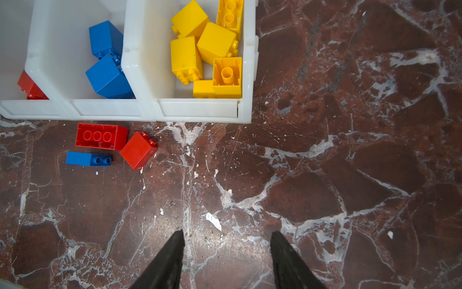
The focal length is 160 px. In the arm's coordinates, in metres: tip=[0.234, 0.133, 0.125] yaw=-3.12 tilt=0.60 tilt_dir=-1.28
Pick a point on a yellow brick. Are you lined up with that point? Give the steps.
Yellow brick: pixel (217, 44)
Going straight down, the gripper lands at: (239, 197)
Offset right in the image: about -0.021 m
Offset up in the image: about 0.173 m
Image right, in the arm's axes = (cos(yaw), sin(yaw)) = (cos(-3.12), sin(-3.12)) = (-1.000, -0.022)
Image up, in the arm's axes = (-sin(yaw), cos(yaw)) = (0.022, -1.000)
Move = offset right * image right + offset up * image up = -0.021 * (-1.000, -0.022) + 0.173 * (0.022, -1.000) = (0.025, -0.173) m
Goal = tip + move = (0.234, 0.133) + (0.025, -0.173) = (0.259, -0.040) m
Distance to move = sqrt(0.025^2 + (-0.173)^2) = 0.175 m
Lined up (within 0.02 m)? 0.175 >= 0.02, so no
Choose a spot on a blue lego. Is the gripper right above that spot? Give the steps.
Blue lego: pixel (80, 159)
Going straight down, the gripper lands at: (239, 197)
Offset right in the image: about -0.207 m
Offset up in the image: about 0.046 m
Image right, in the arm's axes = (cos(yaw), sin(yaw)) = (cos(-3.12), sin(-3.12)) = (-1.000, -0.022)
Image up, in the arm's axes = (-sin(yaw), cos(yaw)) = (0.022, -1.000)
Move = offset right * image right + offset up * image up = -0.207 * (-1.000, -0.022) + 0.046 * (0.022, -1.000) = (0.208, -0.041) m
Goal = tip + move = (0.234, 0.133) + (0.208, -0.041) = (0.442, 0.092) m
Distance to move = sqrt(0.208^2 + (-0.041)^2) = 0.212 m
Lined up (within 0.02 m)? 0.212 >= 0.02, so no
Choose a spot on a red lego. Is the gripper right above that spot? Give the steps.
Red lego: pixel (140, 147)
Going straight down, the gripper lands at: (239, 197)
Offset right in the image: about -0.132 m
Offset up in the image: about 0.061 m
Image right, in the arm's axes = (cos(yaw), sin(yaw)) = (cos(-3.12), sin(-3.12)) = (-1.000, -0.022)
Image up, in the arm's axes = (-sin(yaw), cos(yaw)) = (0.022, -1.000)
Move = offset right * image right + offset up * image up = -0.132 * (-1.000, -0.022) + 0.061 * (0.022, -1.000) = (0.133, -0.058) m
Goal = tip + move = (0.234, 0.133) + (0.133, -0.058) = (0.367, 0.075) m
Distance to move = sqrt(0.133^2 + (-0.058)^2) = 0.145 m
Lined up (within 0.02 m)? 0.145 >= 0.02, so no
